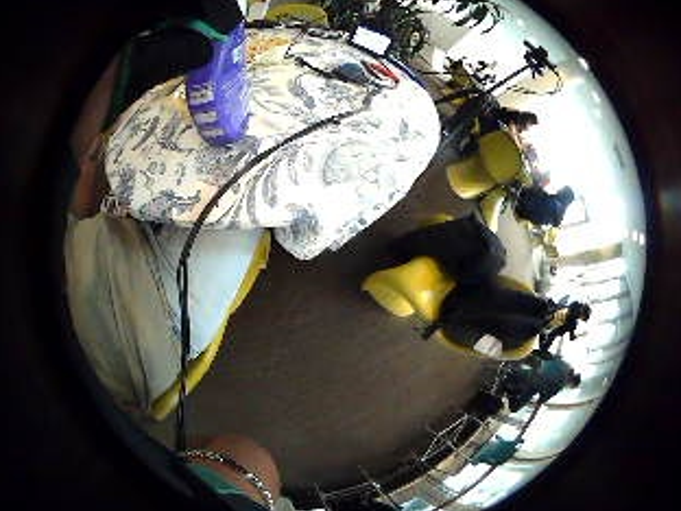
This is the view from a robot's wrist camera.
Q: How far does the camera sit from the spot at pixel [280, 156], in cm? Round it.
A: Roughly 17 cm from the viewpoint.
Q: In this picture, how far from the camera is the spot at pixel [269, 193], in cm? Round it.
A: Approximately 16 cm.
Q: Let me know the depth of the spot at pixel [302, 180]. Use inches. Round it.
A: Close to 7 in.
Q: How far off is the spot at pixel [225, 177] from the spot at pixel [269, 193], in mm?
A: Just about 57 mm.
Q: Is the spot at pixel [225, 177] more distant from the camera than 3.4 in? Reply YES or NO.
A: YES
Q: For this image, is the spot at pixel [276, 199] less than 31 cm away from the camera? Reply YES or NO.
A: YES
